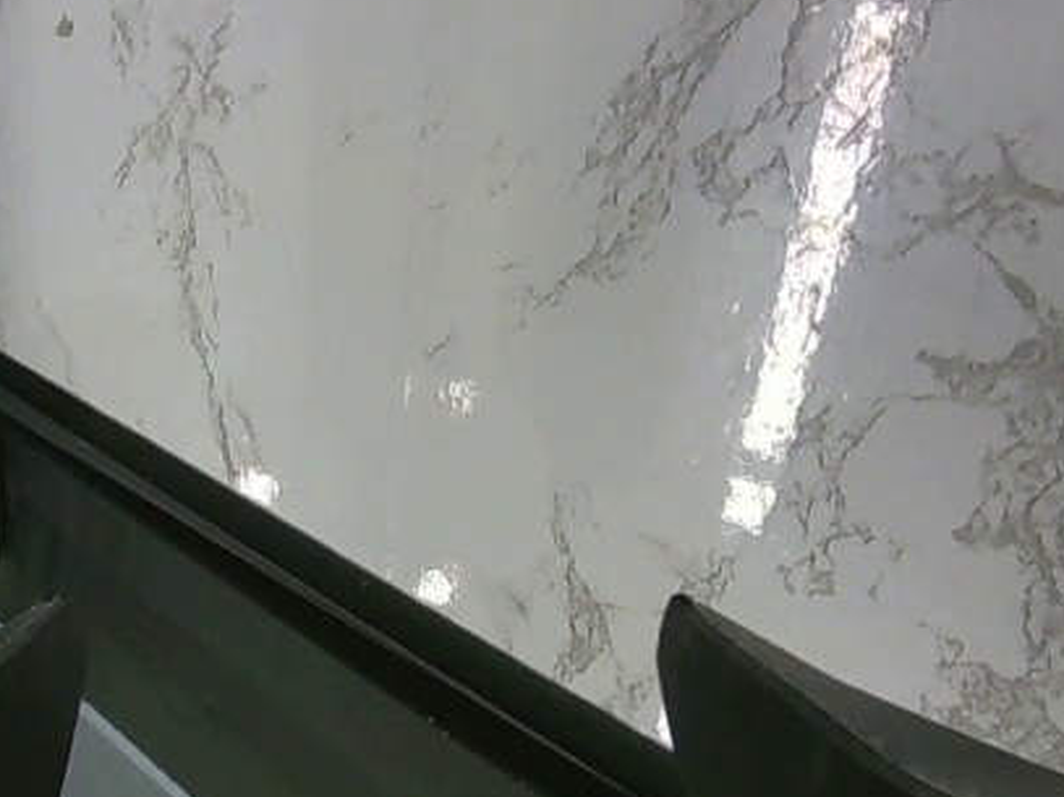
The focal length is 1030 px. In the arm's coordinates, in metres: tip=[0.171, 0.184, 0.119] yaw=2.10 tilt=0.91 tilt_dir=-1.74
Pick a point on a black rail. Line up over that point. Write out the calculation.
Black rail: pixel (414, 743)
Where the gripper would land: (724, 458)
Gap right in the picture ≈ -0.092 m
Gap up in the picture ≈ -0.115 m
Picture right, in the arm's axes = (cos(yaw), sin(yaw)) = (cos(2.10), sin(2.10)) = (-0.505, 0.863)
Picture up, in the arm's axes = (-sin(yaw), cos(yaw)) = (-0.863, -0.505)
Move = gap right × picture right + gap up × picture up = -0.092 × (-0.505, 0.863) + (-0.115) × (-0.863, -0.505) = (0.146, -0.021) m
Target = tip + move = (0.171, 0.184) + (0.146, -0.021) = (0.317, 0.163) m
Length of the move = √(0.146² + (-0.021)²) = 0.148 m
Lined up to begin with (within 0.02 m)? 0.148 ≥ 0.02, so no
